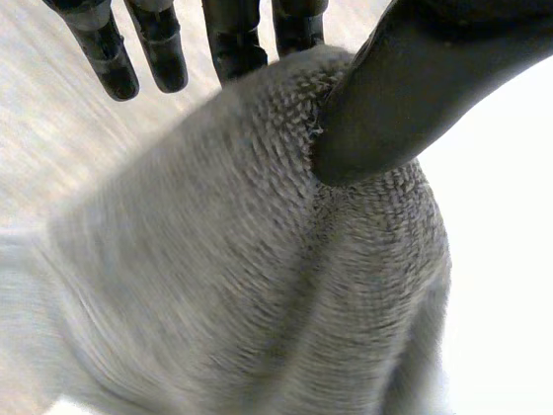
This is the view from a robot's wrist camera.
the point at (2, 78) camera depth ... 53.4 cm.
sensor-to-point at (351, 12) distance ... 88.4 cm.
camera range to the point at (142, 128) ... 62.9 cm.
